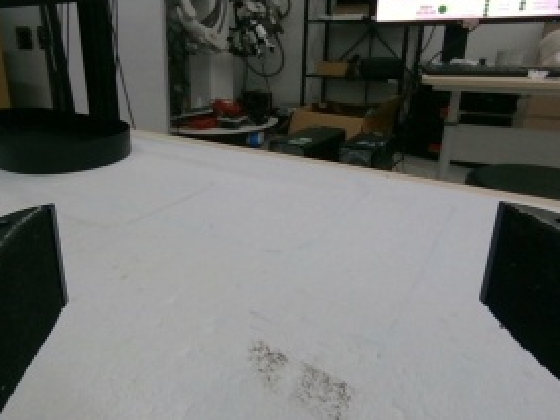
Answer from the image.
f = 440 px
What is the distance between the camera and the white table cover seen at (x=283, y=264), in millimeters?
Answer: Looks like 281 millimeters.
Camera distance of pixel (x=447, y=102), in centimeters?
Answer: Close to 274.4 centimeters.
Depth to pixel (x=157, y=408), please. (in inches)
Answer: 6.7 inches, roughly.
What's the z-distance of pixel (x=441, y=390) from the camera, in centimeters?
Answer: Pixel (x=441, y=390) sits about 19.1 centimeters away.
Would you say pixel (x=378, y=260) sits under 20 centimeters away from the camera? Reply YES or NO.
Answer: NO.
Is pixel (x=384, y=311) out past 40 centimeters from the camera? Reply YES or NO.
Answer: NO.
